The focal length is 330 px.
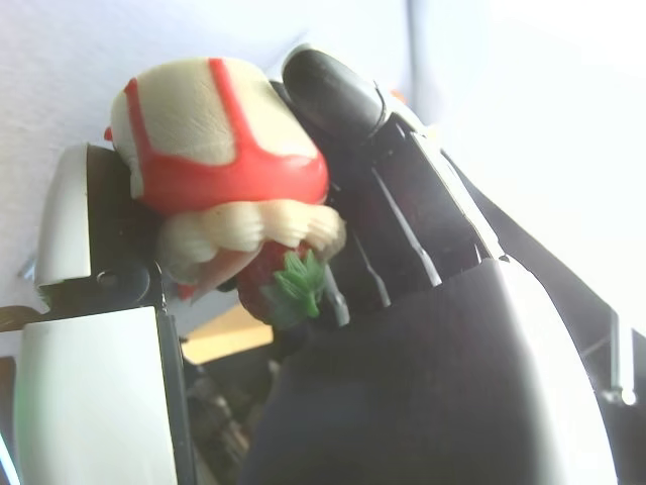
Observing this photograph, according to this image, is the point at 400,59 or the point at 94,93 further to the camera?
the point at 400,59

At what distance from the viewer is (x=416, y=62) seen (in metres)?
0.443

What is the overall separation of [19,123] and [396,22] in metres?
0.359

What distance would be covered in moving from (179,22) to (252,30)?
6.1 centimetres

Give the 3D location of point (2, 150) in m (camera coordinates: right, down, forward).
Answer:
(-0.233, -0.074, 0.219)

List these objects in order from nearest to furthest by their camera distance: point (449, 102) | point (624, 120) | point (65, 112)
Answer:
point (65, 112) < point (624, 120) < point (449, 102)

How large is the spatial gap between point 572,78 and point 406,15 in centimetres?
18.8

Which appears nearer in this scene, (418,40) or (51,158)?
(51,158)

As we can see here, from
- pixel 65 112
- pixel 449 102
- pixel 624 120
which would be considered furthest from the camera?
pixel 449 102

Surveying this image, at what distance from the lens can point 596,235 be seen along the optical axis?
1.492ft

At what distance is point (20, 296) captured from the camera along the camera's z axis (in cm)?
32.5

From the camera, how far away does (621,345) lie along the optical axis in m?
0.477

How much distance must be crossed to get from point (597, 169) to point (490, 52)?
0.599ft

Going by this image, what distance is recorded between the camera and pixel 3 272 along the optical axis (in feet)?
0.957

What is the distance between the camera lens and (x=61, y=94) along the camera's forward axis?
0.217 m

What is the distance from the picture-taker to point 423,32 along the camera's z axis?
395 mm

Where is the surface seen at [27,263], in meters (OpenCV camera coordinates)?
(-0.294, 0.005, 0.302)

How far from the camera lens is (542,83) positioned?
1.150ft

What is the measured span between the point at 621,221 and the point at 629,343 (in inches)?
7.71

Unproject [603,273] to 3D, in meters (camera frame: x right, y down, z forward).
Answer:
(0.381, 0.022, 0.489)

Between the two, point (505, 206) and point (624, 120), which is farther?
point (505, 206)

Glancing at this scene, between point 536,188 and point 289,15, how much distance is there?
391 millimetres

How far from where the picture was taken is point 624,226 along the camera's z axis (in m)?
0.409
